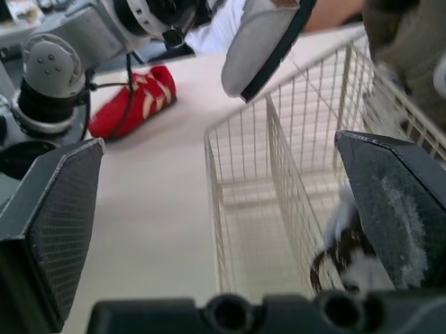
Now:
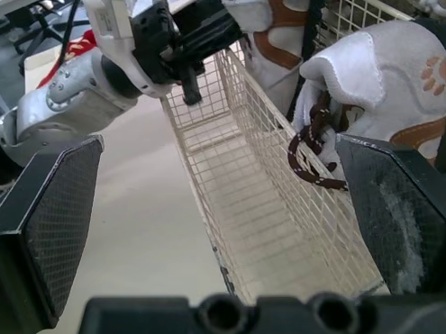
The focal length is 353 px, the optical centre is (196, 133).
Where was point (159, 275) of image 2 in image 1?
hidden
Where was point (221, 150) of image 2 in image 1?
[254, 213]
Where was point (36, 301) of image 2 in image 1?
on the gripper
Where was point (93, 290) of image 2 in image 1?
hidden
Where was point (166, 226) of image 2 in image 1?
[184, 277]
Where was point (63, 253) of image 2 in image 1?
on the gripper
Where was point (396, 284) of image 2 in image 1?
on the gripper
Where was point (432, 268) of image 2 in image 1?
on the gripper
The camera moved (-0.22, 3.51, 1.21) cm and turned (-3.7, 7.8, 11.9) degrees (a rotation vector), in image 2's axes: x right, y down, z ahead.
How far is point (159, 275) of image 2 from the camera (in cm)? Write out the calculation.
In image 1: hidden, so can't triangulate
Estimated depth ~ 30.8 cm
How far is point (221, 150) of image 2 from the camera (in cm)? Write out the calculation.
In image 1: (254, 213)
Lens distortion: small
With the camera's turn undone = (254, 213) rotated by (3.7, -7.8, -11.9) degrees = (218, 180)
Parallax in y = 180 - 150 = 30 px
Pixels from centre = 180 - 133 = 47 px
Depth = (focal length * move down - pixels from centre * move ahead) / parallax = (353 * 3.51 - 47 * 1.21) / 30 = (1239.03 - 56.87) / 30 = 1182.16 / 30 = 39.4 cm
